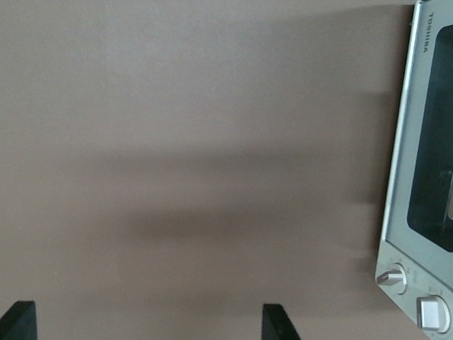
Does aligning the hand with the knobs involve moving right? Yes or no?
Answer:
yes
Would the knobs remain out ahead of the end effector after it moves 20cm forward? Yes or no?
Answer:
yes
